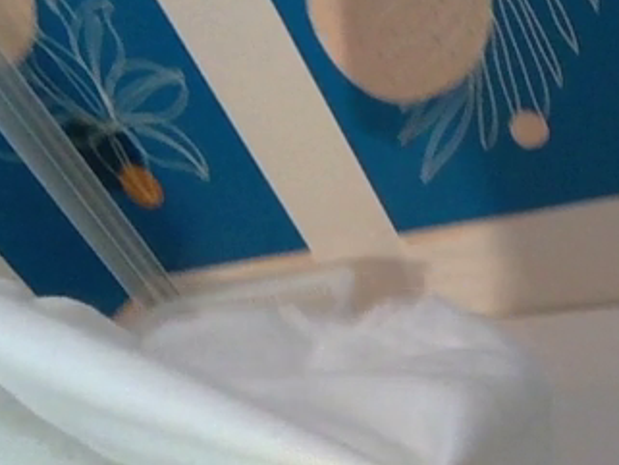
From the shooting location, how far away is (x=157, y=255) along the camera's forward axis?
3.404ft

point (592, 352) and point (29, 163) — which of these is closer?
point (592, 352)

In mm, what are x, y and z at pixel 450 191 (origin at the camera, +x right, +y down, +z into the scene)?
(142, -40, 750)

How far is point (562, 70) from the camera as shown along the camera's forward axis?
2.025 feet

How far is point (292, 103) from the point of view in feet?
2.544

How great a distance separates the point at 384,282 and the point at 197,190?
24.6 cm

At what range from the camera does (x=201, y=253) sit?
3.256ft

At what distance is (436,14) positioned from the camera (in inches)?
25.31

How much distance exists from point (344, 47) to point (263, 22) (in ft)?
0.272

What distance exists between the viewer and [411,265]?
2.737 feet

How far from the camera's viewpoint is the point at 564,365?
702 millimetres

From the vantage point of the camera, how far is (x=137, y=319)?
105.2cm

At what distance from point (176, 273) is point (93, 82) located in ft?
0.904

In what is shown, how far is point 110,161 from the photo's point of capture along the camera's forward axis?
3.156ft

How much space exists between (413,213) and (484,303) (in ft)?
0.438

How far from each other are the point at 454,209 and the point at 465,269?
7.8cm

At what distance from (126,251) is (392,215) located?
0.395 metres

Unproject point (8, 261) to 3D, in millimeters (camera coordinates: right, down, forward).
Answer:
(-339, 34, 929)

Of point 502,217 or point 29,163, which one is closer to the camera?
point 502,217

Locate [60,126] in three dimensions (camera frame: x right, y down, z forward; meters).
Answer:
(-0.291, -0.125, 0.962)
